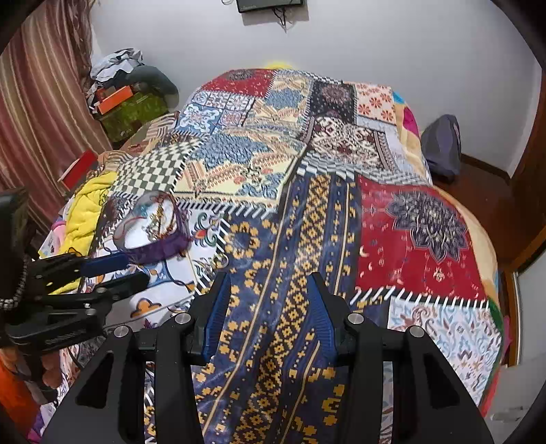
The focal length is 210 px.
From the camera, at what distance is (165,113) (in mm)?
1514

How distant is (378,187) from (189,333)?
255 millimetres

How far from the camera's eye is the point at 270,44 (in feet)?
3.337

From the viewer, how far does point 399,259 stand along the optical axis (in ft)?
0.537

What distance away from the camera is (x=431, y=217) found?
0.615ft

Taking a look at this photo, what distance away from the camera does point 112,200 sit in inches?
12.06

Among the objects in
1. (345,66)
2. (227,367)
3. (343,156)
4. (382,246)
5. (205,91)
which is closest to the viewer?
(227,367)

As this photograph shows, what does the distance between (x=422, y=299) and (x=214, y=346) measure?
163 mm

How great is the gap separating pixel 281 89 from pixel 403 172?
1.543 feet

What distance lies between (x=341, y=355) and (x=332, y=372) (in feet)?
0.261

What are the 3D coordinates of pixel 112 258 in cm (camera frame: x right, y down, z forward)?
(-16.2, 3.6, 16.7)

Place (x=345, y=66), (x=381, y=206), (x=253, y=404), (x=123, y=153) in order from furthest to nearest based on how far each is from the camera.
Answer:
(x=345, y=66) → (x=123, y=153) → (x=381, y=206) → (x=253, y=404)

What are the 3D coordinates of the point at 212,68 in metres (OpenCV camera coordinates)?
(-0.431, -1.130, 1.208)

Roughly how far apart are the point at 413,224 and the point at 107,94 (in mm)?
1843

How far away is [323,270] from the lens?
0.203 metres

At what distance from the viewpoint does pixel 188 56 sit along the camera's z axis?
3.715ft

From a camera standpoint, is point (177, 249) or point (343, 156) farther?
point (343, 156)

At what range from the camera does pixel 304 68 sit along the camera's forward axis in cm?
111.3

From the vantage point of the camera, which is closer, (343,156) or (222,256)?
(222,256)

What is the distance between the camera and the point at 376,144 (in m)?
0.475

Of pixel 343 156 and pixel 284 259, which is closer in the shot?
pixel 284 259

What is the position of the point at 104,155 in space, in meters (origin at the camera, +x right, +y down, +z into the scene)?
(-0.871, -0.356, 0.808)

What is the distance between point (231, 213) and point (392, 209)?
0.612 feet
